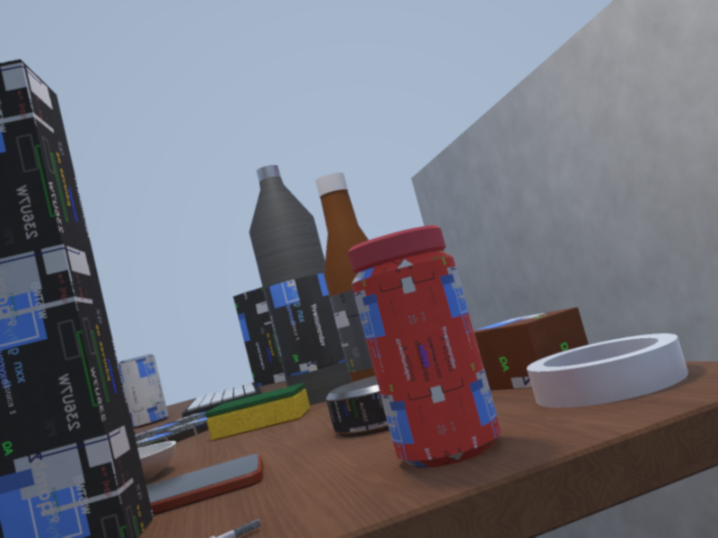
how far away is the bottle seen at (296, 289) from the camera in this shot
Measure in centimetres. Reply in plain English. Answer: 77.3cm, roughly.
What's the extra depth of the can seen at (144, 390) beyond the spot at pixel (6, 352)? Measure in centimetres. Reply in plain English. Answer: 76.4cm.
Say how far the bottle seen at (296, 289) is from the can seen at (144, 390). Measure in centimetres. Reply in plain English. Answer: Roughly 48.5cm in a straight line.
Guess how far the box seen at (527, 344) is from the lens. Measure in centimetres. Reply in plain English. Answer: It's roughly 48.7cm from the lens.
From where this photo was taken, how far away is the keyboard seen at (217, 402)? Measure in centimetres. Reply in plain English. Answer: Depth: 102.0cm.
